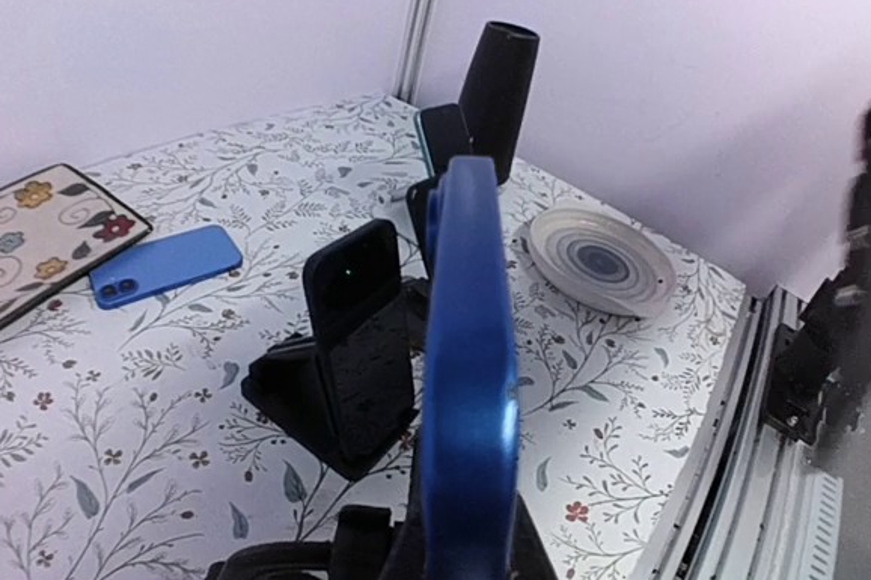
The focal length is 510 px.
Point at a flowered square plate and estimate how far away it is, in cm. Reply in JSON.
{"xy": [56, 223], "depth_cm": 40.6}
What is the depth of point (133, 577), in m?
0.21
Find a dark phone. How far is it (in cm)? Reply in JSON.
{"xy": [442, 125], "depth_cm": 49.5}
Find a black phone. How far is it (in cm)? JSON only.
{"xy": [351, 279], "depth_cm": 26.7}
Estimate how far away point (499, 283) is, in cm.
6.3
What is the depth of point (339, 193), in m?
0.59
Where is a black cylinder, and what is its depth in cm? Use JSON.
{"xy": [495, 91], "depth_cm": 60.9}
